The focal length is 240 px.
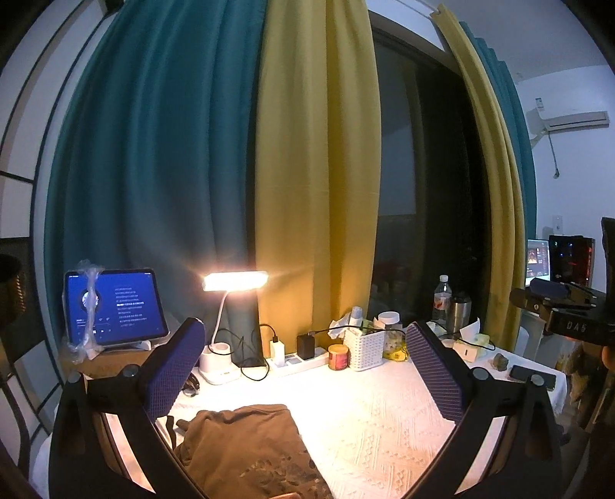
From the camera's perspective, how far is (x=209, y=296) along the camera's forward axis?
20.70 inches

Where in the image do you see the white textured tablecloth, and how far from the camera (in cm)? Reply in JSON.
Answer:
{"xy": [365, 430], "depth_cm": 33.7}

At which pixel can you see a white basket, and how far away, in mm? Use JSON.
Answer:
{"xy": [363, 347], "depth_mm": 555}

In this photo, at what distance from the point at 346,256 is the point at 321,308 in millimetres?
166

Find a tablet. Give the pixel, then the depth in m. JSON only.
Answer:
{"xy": [115, 307], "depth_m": 0.360}

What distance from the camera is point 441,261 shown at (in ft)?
3.267

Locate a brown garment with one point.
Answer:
[246, 453]

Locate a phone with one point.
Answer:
(524, 373)

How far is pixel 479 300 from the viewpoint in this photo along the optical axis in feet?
2.897

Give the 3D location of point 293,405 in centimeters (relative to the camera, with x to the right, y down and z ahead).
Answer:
(-2.8, 34.1, 43.1)

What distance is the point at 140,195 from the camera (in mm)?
433

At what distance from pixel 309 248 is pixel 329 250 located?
98 mm

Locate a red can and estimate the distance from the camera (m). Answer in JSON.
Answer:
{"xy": [338, 357], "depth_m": 0.573}

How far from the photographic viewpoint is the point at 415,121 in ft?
3.198

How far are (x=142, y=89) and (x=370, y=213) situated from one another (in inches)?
26.93

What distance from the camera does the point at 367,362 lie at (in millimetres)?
563

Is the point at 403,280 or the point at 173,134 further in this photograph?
the point at 403,280

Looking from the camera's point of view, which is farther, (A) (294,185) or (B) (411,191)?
(B) (411,191)

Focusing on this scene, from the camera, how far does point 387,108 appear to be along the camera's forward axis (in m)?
0.920

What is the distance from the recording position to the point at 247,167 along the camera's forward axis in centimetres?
53.5

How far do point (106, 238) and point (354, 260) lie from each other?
0.656m

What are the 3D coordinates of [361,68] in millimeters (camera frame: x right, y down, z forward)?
(160, -523, 507)

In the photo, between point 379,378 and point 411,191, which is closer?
point 379,378
